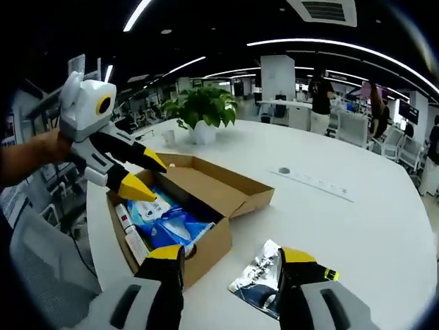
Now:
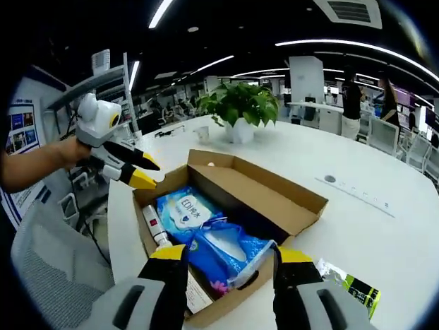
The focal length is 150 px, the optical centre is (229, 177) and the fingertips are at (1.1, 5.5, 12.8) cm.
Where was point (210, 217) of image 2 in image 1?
[169, 209]
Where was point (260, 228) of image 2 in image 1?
[207, 215]
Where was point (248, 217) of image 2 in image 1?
[196, 207]
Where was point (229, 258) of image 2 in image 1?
[178, 238]
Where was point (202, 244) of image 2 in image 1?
[160, 230]
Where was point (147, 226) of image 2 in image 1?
[119, 221]
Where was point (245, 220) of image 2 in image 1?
[196, 209]
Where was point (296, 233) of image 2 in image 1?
[233, 216]
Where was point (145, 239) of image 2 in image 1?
[119, 234]
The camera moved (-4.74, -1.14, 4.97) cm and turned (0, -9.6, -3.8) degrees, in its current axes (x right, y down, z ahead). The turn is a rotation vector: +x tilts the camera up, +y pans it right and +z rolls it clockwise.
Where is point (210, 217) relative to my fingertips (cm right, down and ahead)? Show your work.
Same point in image 1: (169, 209)
Lens distortion: too large to triangulate
Depth by eye ≈ 27.2 cm
Right of the camera ≈ -3.5 cm
Down from the camera ≈ 7.4 cm
From the fingertips = (right, down, depth) - fingertips = (-3.5, 7.4, 27.2) - (1.1, 5.5, 12.8) = (-4.6, 1.9, 14.4) cm
Would closing now pinch that exact spot? no
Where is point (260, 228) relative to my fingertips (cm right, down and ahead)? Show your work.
Same point in image 1: (207, 215)
Lens distortion: too large to triangulate
Depth by eye ≈ 20.0 cm
Right of the camera ≈ 4.4 cm
Down from the camera ≈ 7.2 cm
From the fingertips = (right, down, depth) - fingertips = (4.4, 7.2, 20.0) - (1.1, 5.5, 12.8) = (3.3, 1.7, 7.2) cm
Would closing now pinch that exact spot? no
